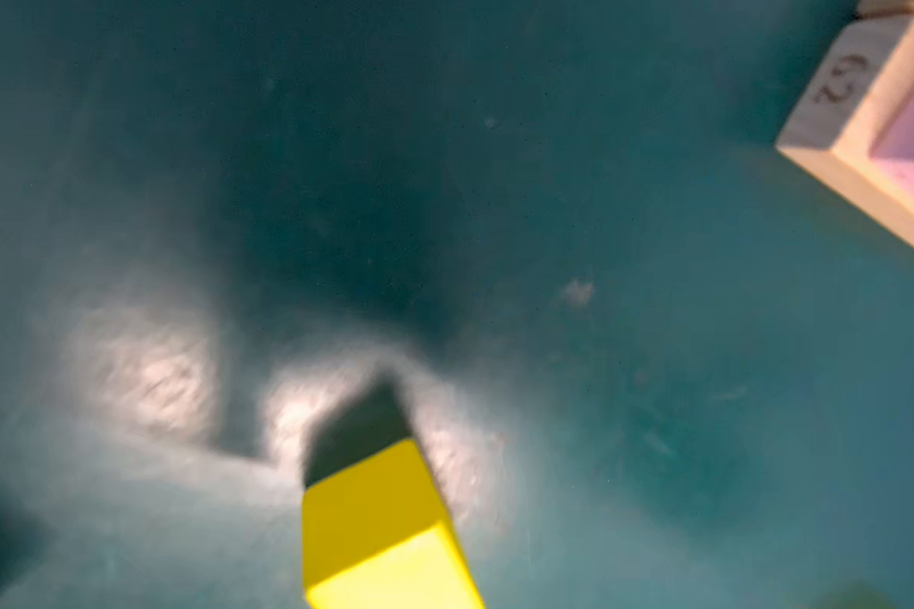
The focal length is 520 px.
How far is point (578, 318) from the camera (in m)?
0.123
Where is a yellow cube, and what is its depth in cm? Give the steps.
Location: (389, 586)
Edges: (308, 599), (453, 528)
Size in the image = sqrt((453 - 308)**2 + (599 - 528)**2) = 161 px
True size ~ 3.1 cm
Depth = focal length * true size / size in the image = 520 * 3.1 / 161 = 10.0 cm
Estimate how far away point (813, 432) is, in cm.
15.3
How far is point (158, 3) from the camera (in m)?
0.086
